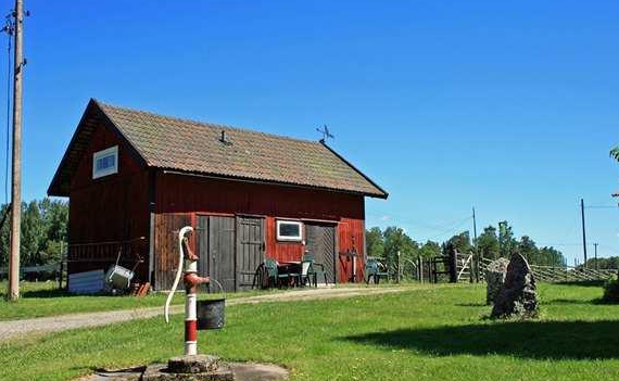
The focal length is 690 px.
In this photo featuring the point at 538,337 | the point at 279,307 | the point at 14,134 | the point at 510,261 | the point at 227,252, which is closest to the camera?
the point at 538,337

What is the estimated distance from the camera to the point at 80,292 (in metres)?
23.7

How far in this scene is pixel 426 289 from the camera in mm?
19761

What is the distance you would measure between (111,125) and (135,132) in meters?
0.87

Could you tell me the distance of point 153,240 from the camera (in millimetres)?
21504

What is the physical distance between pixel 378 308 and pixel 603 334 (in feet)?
16.0

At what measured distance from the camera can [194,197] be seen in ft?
73.9

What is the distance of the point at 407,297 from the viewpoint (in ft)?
50.9

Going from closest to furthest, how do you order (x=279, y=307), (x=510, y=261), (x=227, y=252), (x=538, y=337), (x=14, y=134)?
(x=538, y=337) < (x=510, y=261) < (x=279, y=307) < (x=14, y=134) < (x=227, y=252)

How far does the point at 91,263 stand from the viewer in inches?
951

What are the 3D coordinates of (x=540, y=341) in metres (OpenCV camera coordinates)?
(2.80, 1.83, 8.41)

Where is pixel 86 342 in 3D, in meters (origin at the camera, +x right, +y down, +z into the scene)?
(-3.26, 2.22, 10.07)

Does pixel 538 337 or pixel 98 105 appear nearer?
pixel 538 337

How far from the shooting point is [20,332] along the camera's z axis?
464 inches

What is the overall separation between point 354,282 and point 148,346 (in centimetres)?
1901

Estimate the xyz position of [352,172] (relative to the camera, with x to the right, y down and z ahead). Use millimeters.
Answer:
(1830, -788, 29588)

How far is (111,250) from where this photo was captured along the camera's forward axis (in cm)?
2326

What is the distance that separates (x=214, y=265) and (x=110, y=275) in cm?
327

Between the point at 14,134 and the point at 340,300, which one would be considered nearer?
the point at 340,300

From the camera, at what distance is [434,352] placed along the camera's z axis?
25.8 ft

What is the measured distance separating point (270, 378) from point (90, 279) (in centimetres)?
1842

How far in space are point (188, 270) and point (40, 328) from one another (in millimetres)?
6429

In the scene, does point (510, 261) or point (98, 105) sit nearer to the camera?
point (510, 261)
